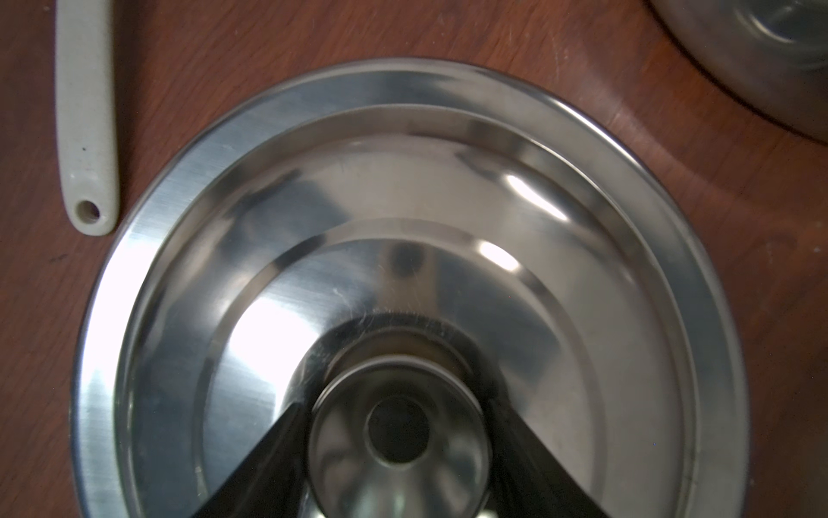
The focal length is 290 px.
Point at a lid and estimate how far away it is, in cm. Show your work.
Position in the image: (401, 193)
Endpoints: (96, 287), (721, 288)
Span in pixels = √((721 − 96)² + (288 − 287)²) = 625 px
Real span ≈ 22.7 cm
Distance from the camera = focal length × real span ÷ span in pixels = 290 × 22.7 ÷ 625 = 10.5 cm
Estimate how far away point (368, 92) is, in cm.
10.8
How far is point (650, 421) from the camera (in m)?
0.103
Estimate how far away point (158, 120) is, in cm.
11.5
